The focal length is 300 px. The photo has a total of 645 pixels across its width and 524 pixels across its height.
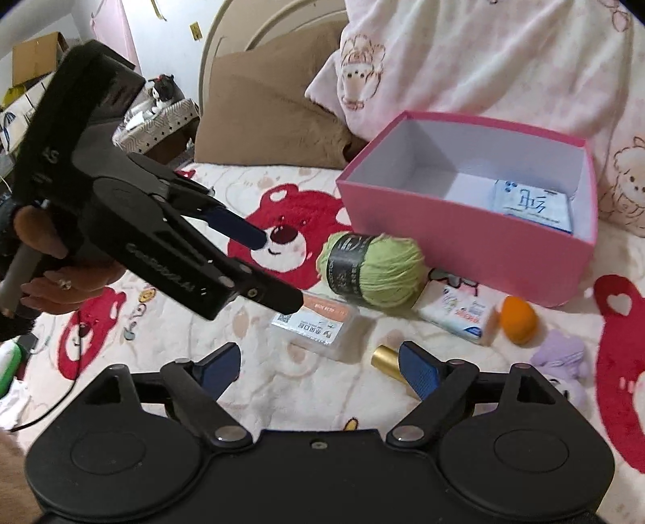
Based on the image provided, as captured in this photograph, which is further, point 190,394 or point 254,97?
point 254,97

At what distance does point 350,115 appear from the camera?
0.482 m

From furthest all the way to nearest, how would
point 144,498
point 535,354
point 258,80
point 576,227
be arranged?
point 258,80
point 576,227
point 535,354
point 144,498

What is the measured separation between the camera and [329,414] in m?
0.275

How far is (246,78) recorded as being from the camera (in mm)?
633

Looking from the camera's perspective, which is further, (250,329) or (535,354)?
(250,329)

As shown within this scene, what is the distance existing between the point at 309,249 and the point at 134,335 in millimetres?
321

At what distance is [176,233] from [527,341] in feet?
1.015

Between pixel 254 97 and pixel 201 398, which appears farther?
pixel 254 97

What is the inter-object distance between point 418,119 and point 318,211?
22.3 centimetres

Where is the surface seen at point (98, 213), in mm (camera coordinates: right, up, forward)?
(-91, 27, 99)

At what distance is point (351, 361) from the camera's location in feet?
1.016

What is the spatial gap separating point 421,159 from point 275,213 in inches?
10.78

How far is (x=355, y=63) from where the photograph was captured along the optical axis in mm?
420

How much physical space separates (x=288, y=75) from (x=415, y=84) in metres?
0.297

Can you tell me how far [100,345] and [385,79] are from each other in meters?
0.666

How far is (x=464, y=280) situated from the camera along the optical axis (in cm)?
32.4

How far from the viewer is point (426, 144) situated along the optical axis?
43.2 cm

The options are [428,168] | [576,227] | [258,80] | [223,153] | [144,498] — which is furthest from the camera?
[223,153]

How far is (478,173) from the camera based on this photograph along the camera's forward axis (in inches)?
16.07

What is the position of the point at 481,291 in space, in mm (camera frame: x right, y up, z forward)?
(184, -13, 307)

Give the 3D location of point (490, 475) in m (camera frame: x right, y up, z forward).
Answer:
(0.032, -0.036, 0.040)

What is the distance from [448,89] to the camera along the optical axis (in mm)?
360
